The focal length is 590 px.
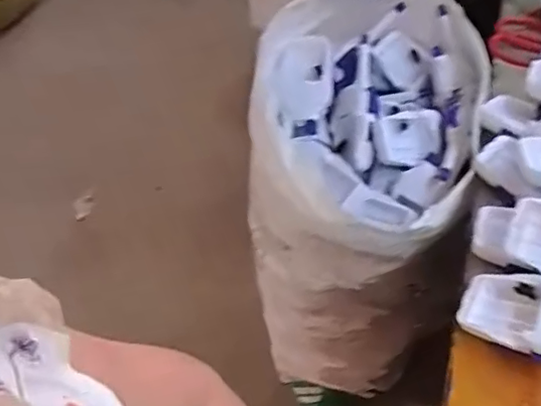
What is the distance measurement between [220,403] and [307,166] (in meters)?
0.320

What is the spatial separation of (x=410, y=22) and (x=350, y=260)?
0.310 metres

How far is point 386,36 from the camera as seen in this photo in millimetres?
737

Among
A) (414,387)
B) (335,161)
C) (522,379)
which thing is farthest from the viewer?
(414,387)

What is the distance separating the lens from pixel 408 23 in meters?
0.726

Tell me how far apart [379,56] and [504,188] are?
0.960 ft

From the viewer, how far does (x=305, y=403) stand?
44.34 inches

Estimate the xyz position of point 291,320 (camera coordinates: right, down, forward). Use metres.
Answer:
(0.040, 0.181, 0.908)

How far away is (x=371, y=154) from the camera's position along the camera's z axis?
652 mm

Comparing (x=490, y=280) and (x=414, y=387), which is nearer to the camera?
(x=490, y=280)

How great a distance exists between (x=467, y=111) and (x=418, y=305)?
0.322m

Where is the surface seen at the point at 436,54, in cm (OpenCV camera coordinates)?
(20.7, -18.2, 70.7)

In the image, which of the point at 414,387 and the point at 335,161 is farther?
the point at 414,387

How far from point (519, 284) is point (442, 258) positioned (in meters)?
0.256

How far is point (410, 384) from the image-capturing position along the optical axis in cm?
110.4

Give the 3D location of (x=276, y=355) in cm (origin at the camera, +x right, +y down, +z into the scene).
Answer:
(1.9, 26.8, 104.4)

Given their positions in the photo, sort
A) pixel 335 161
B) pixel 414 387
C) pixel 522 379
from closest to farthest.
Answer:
pixel 522 379 < pixel 335 161 < pixel 414 387

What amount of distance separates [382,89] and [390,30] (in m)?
0.076

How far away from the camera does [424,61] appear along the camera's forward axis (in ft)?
2.509

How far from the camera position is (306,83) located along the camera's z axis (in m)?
0.682

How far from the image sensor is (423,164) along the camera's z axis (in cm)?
62.9

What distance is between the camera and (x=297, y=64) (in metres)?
0.699

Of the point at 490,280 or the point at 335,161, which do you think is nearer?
the point at 490,280
